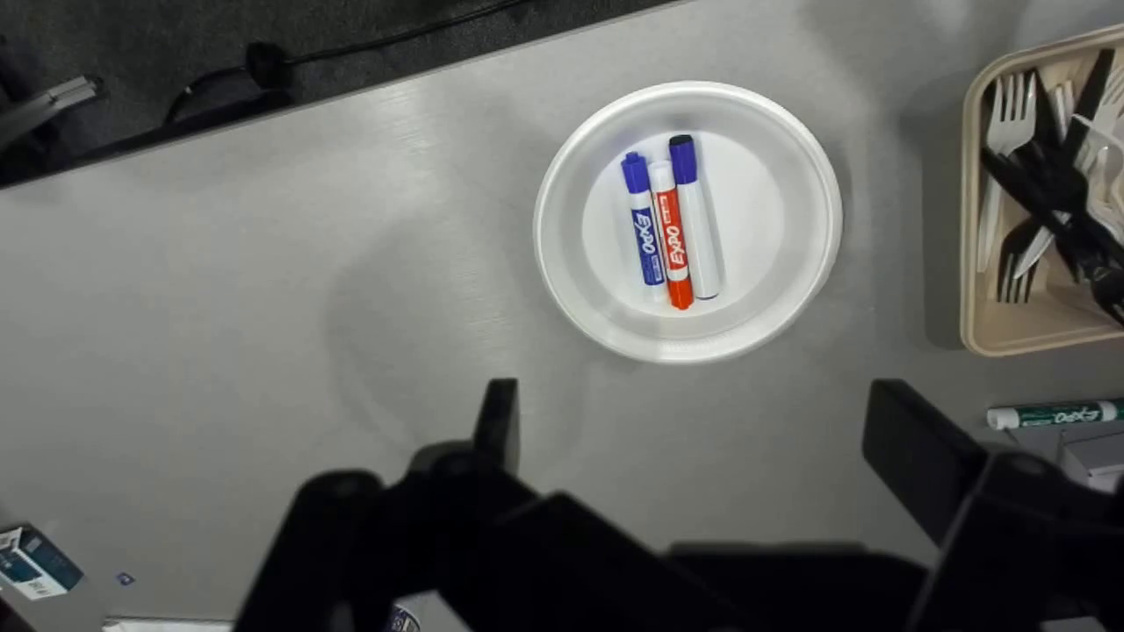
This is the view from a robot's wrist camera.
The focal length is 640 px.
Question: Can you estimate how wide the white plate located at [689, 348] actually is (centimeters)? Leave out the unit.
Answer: 22.4

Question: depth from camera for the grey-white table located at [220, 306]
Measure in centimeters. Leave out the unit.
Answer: 57.2

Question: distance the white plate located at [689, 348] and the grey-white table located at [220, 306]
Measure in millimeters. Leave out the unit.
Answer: 412

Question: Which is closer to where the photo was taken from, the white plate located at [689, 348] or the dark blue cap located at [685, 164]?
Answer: dark blue cap

